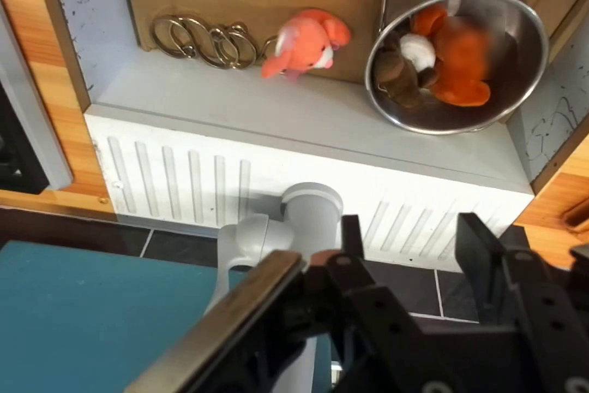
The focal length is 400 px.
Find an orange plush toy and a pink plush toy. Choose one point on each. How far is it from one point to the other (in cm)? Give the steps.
Orange plush toy: pixel (459, 40), depth ~ 26.9 cm
Pink plush toy: pixel (313, 33), depth ~ 28.3 cm
Difference across the image ~ 10.0 cm
Depth difference = 28.3 - 26.9 = 1.4 cm
Total distance = sqrt(difference across the image**2 + depth difference**2) = sqrt(10.0**2 + 1.4**2) = 10.1 cm
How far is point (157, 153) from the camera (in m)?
0.28
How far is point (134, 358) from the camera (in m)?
0.24
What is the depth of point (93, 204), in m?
0.33
